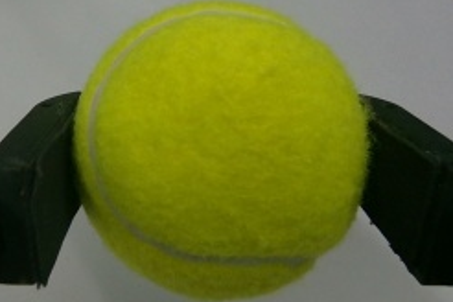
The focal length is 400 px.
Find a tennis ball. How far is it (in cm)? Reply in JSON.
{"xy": [221, 129], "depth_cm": 7.1}
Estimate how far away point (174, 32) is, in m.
0.08
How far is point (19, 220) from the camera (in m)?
0.07
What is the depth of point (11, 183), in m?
0.07
